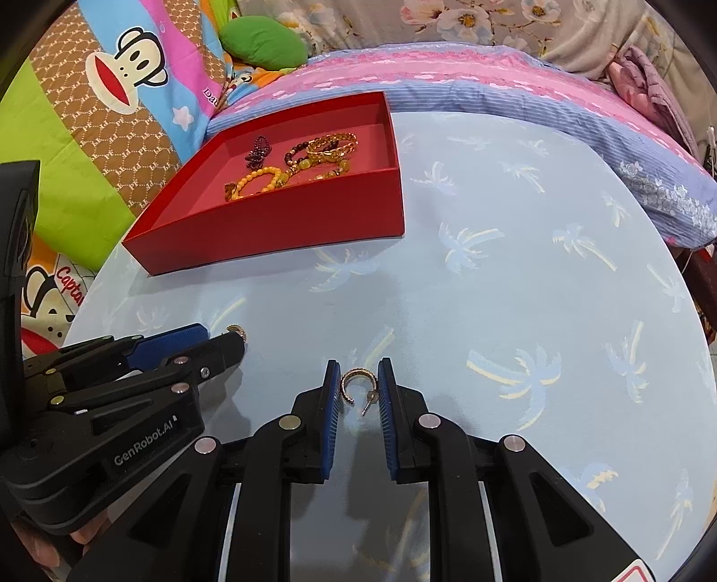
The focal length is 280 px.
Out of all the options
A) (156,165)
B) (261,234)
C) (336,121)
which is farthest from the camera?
(156,165)

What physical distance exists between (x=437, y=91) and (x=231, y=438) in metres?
0.484

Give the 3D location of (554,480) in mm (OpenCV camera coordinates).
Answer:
(50, 46, 47)

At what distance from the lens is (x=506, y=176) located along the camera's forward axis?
203mm

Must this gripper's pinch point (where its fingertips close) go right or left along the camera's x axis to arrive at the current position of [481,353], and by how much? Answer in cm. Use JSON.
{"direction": "right", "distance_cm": 5.9}

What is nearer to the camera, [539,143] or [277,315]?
[277,315]

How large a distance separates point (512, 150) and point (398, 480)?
30.9cm

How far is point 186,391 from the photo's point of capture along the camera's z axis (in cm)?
7.2

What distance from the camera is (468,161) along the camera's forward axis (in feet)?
0.736

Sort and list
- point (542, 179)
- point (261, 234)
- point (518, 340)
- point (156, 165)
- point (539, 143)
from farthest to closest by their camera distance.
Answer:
point (156, 165)
point (539, 143)
point (542, 179)
point (261, 234)
point (518, 340)

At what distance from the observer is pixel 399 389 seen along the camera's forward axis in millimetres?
98

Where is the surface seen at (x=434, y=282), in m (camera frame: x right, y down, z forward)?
(0.042, -0.011, 0.154)

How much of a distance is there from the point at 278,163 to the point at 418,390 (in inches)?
11.39

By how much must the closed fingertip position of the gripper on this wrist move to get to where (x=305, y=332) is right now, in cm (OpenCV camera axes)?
(-3.1, -1.9, 2.2)

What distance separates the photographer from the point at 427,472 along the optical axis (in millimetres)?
65

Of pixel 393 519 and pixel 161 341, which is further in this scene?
pixel 161 341

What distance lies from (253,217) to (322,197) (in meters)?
0.048

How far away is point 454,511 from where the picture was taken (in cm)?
4.4

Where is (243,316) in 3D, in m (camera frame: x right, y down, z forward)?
(-0.074, 0.009, 0.166)

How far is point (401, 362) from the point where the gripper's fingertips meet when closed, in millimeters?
20

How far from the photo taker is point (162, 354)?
12.6 centimetres

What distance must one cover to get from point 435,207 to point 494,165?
9.3 cm

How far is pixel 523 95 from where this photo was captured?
0.948 feet

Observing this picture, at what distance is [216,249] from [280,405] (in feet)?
0.421

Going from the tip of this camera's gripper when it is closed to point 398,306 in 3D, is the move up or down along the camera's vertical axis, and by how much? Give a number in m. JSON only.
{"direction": "up", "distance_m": 0.034}

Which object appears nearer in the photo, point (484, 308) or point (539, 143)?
point (484, 308)

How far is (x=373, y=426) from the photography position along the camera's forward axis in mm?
116
